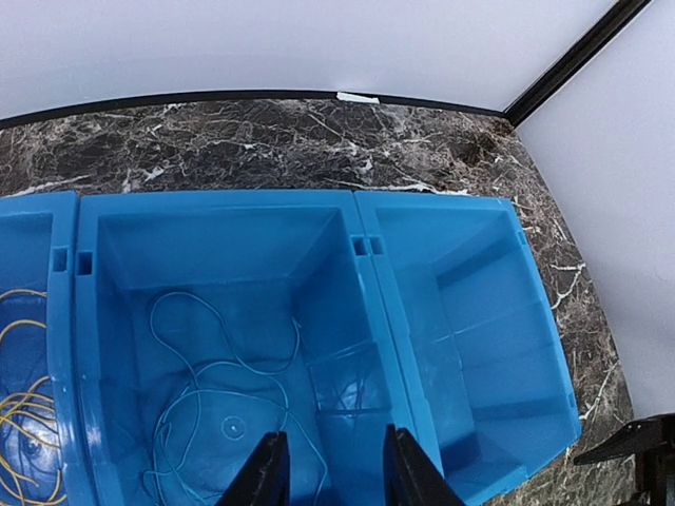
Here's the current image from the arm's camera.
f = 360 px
(1) Is the blue bin at <471, 322> on the gripper's right or left side?
Solution: Relative to my fingers, the blue bin at <471, 322> is on my right.
